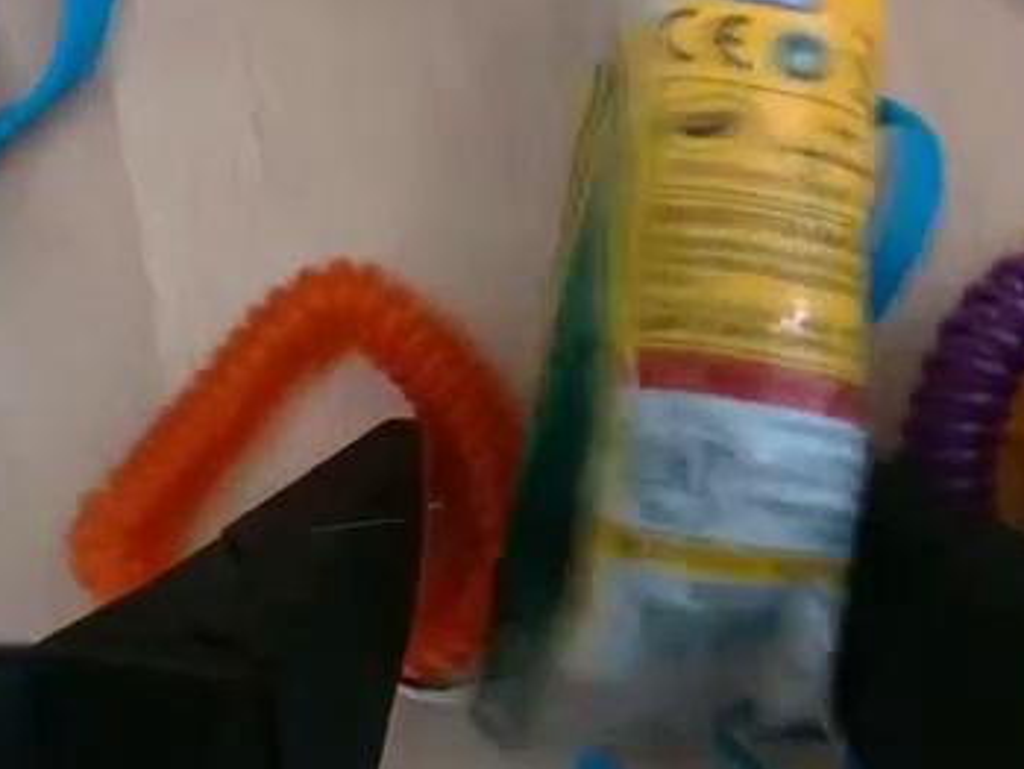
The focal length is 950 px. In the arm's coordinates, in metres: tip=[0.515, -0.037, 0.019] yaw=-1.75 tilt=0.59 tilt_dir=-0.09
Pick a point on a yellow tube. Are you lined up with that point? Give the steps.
Yellow tube: pixel (717, 318)
Going straight down, the gripper lands at: (594, 466)
Offset right in the picture ≈ 0.009 m
Offset up in the picture ≈ 0.010 m
Picture right, in the arm's axes = (cos(yaw), sin(yaw)) = (cos(-1.75), sin(-1.75)) = (-0.178, -0.984)
Picture up, in the arm's axes = (-sin(yaw), cos(yaw)) = (0.984, -0.178)
Move = offset right · picture right + offset up · picture up = 0.009 · (-0.178, -0.984) + 0.010 · (0.984, -0.178) = (0.008, -0.011) m
New position = tip + move = (0.515, -0.037) + (0.008, -0.011) = (0.523, -0.048) m
Distance to move = √(0.008² + (-0.011)²) = 0.014 m
Lined up (within 0.02 m)? 0.014 < 0.02, so yes
